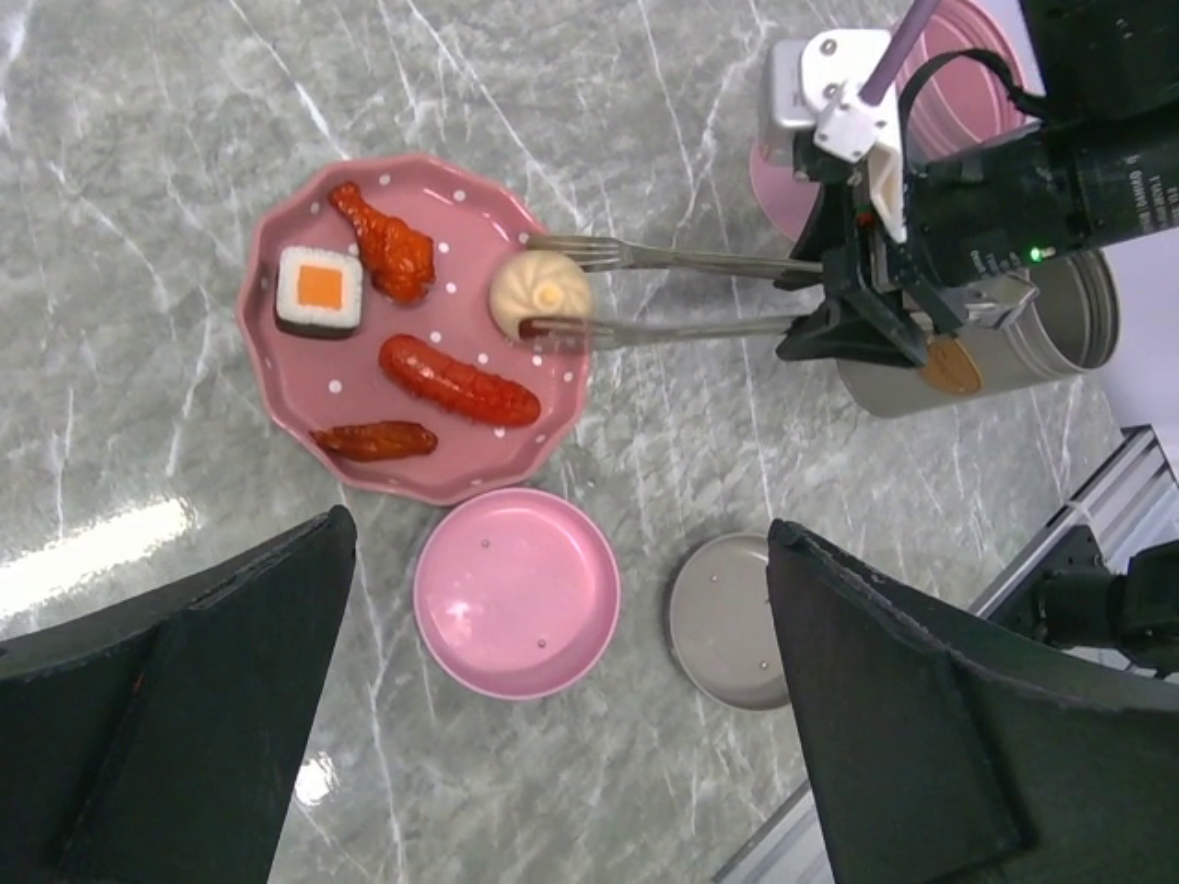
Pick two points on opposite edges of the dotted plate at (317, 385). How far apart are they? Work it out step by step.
Physical size ≈ 19.3 cm
Opposite edges: (354, 161), (466, 498)
Size in the image = √((466 - 354)² + (498 - 161)²) = 355 px
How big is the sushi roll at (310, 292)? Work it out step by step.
Physical size ≈ 4.0 cm
Opposite edges: (276, 289), (361, 297)
Size in the image = √((361 - 276)² + (297 - 289)²) = 85 px
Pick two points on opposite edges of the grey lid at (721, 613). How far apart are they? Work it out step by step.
Physical size ≈ 10.4 cm
Opposite edges: (711, 541), (734, 705)
Size in the image = √((734 - 711)² + (705 - 541)²) = 166 px
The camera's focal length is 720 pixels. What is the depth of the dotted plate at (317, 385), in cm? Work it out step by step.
Depth = focal length × physical size / size in the image = 720 × 19.3 / 355 = 39.1 cm
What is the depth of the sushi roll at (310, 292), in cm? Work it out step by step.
Depth = focal length × physical size / size in the image = 720 × 4.0 / 85 = 33.9 cm
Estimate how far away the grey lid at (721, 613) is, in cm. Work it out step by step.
Depth = focal length × physical size / size in the image = 720 × 10.4 / 166 = 45.1 cm
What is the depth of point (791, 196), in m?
0.536
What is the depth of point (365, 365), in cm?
38.8
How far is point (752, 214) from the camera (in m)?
0.550
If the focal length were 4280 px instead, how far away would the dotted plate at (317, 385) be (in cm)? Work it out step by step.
Depth = focal length × physical size / size in the image = 4280 × 19.3 / 355 = 232.7 cm
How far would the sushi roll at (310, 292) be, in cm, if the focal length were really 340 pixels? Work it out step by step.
Depth = focal length × physical size / size in the image = 340 × 4.0 / 85 = 16.0 cm
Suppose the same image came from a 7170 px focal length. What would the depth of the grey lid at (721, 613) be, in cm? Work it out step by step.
Depth = focal length × physical size / size in the image = 7170 × 10.4 / 166 = 449.2 cm
